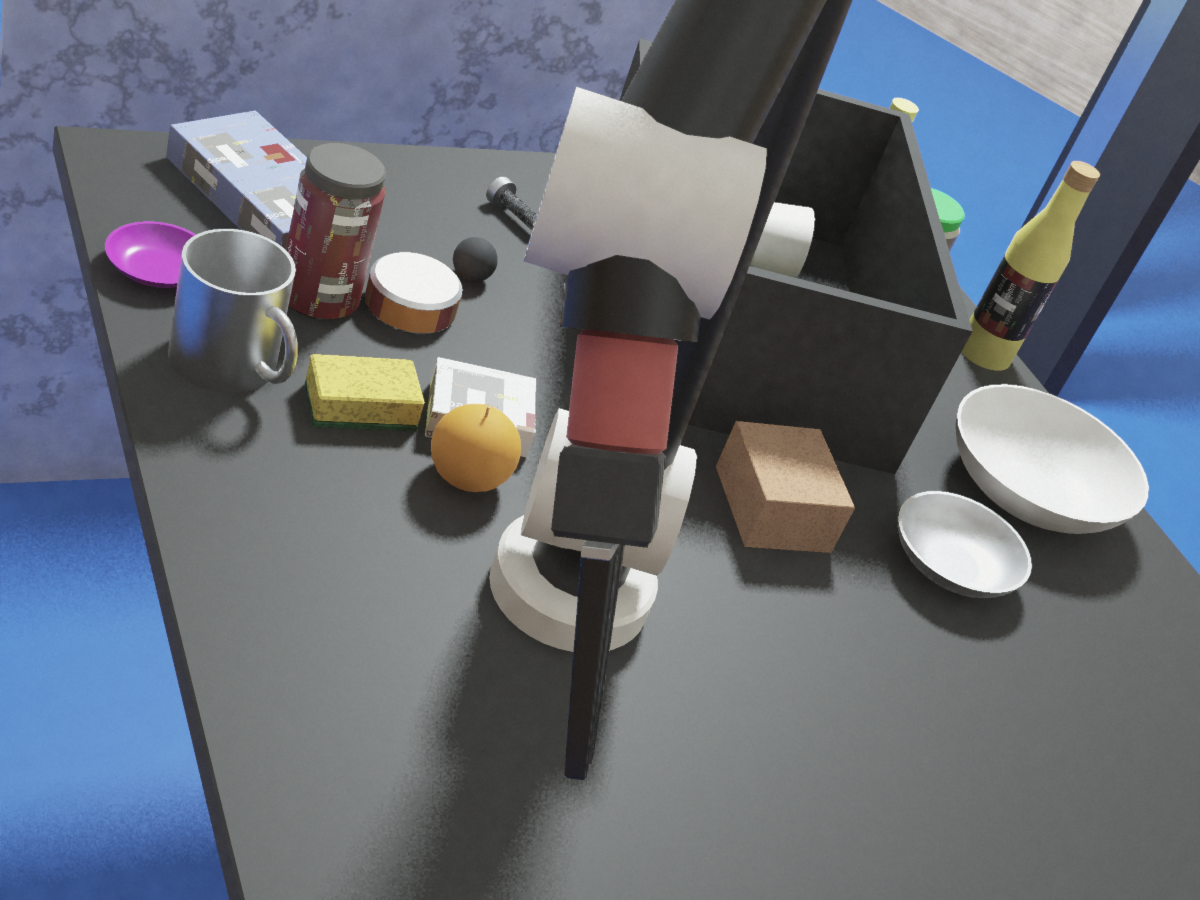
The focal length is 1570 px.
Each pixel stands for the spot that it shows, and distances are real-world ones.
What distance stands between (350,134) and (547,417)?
2.569ft

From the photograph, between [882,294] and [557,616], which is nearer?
[557,616]

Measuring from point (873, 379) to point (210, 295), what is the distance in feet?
1.889

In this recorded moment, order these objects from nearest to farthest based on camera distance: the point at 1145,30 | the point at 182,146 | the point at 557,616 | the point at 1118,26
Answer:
the point at 557,616
the point at 182,146
the point at 1145,30
the point at 1118,26

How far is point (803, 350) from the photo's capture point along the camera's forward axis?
1.380 meters

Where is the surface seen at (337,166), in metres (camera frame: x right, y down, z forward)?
(-0.221, -0.238, 1.323)

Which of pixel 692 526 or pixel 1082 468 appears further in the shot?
pixel 1082 468

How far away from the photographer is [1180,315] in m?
3.616

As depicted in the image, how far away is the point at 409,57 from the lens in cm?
196.9

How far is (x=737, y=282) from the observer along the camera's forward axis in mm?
1045

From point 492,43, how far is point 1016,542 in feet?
3.241

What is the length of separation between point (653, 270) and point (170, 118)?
1265 millimetres

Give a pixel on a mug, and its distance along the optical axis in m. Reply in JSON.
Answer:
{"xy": [229, 322], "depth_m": 1.241}

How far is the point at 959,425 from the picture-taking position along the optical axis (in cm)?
146.4

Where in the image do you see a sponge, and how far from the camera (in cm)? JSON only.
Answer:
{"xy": [363, 393], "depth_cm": 128.5}

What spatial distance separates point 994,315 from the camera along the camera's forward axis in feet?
5.335

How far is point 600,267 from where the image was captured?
81.4cm

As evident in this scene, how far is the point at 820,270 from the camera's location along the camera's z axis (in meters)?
1.710

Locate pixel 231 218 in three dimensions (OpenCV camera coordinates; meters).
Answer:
(-0.344, -0.216, 1.469)
